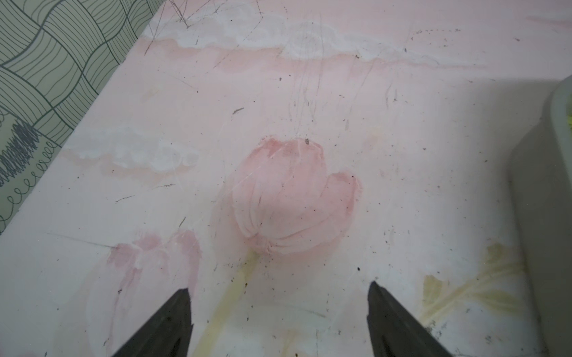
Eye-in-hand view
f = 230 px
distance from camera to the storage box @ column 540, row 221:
15.2 cm
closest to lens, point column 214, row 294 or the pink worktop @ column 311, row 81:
Point column 214, row 294
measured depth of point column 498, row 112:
22.4 cm
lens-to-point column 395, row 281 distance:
16.8 cm
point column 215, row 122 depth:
23.7 cm
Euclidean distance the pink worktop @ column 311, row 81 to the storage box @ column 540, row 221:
21.3 cm
